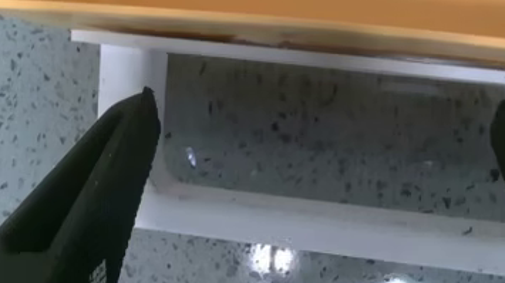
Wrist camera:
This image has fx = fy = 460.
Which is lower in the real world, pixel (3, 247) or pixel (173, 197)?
Pixel (173, 197)
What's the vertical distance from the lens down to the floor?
Approximately 0.159 metres
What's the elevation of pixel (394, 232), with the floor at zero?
Approximately 0.032 metres
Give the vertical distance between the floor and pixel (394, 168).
Approximately 0.000 metres
